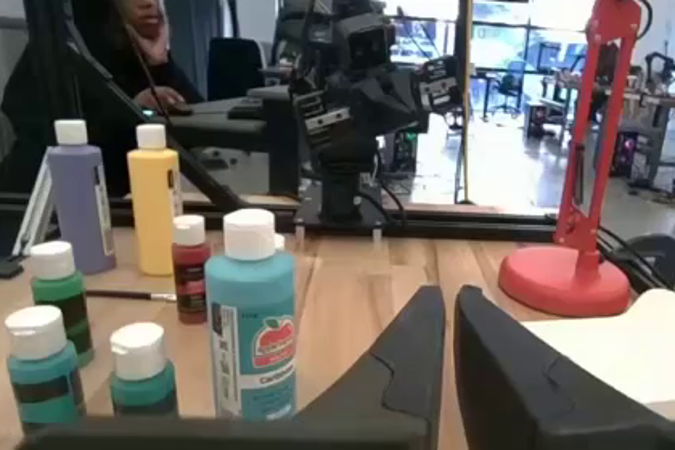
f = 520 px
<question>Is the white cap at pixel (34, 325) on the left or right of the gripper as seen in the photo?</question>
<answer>Left.</answer>
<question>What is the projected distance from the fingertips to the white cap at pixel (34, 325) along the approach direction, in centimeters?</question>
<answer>Approximately 16 cm.</answer>
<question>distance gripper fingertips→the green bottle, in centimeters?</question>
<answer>Approximately 39 cm.</answer>
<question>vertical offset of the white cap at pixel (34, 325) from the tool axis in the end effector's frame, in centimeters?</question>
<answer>9 cm down.</answer>
